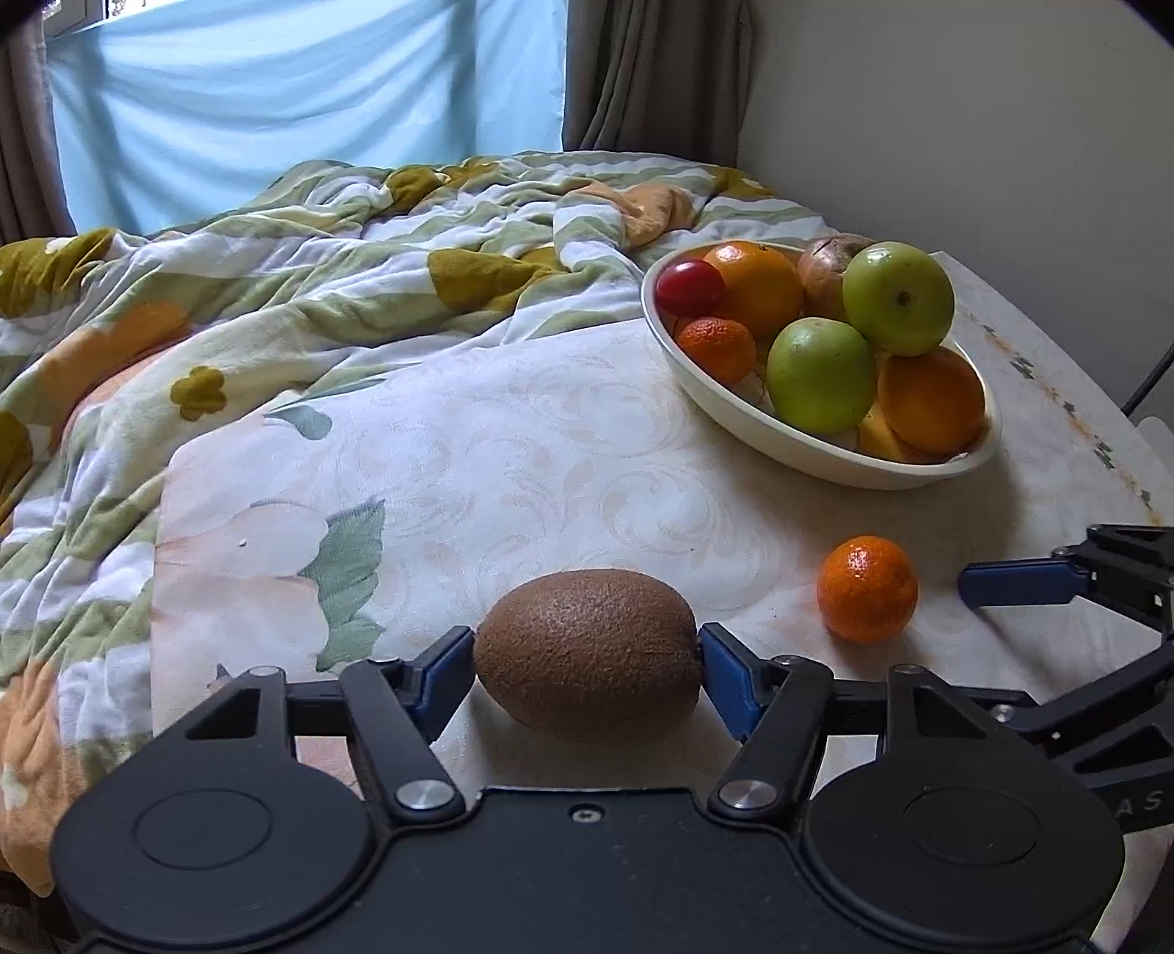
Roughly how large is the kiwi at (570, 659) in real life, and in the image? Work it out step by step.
Physical size ≈ 5.5 cm
Endpoints: (476, 669), (694, 647)
Size in the image = √((694 - 476)² + (669 - 647)²) = 219 px
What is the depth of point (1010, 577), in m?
0.170
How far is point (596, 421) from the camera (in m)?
0.236
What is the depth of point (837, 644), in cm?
17.5
